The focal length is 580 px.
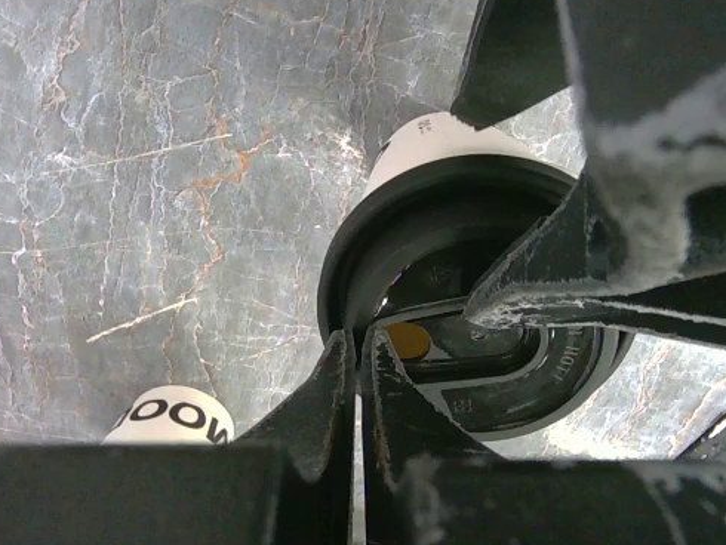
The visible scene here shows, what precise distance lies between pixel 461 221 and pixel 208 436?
218 millimetres

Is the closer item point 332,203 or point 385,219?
point 385,219

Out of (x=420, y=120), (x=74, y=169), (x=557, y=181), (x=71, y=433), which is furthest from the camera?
(x=71, y=433)

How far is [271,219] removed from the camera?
0.907ft

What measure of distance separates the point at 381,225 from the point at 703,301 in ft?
0.258

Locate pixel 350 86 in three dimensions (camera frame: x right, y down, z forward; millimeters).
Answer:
(-5, -79, 246)

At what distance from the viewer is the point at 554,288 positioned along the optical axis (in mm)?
87

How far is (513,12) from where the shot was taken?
0.408ft

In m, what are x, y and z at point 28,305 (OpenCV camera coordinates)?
(-0.175, 0.017, 0.304)

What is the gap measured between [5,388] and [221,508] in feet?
1.190

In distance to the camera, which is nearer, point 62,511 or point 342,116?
point 62,511

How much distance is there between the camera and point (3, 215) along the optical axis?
0.279m

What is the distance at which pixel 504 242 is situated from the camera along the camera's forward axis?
0.450 ft

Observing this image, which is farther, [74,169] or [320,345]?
[320,345]

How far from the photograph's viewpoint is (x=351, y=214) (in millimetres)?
152

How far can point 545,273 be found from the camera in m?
0.089

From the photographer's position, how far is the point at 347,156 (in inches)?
10.26

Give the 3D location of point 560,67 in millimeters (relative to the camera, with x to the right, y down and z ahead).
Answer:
(49, -51, 142)

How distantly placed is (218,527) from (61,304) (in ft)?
1.018

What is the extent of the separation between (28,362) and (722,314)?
33.8 centimetres

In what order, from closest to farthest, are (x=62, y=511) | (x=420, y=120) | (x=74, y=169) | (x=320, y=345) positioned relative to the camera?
(x=62, y=511) → (x=420, y=120) → (x=74, y=169) → (x=320, y=345)

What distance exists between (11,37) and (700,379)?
14.74 inches

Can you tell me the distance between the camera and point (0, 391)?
0.333 metres
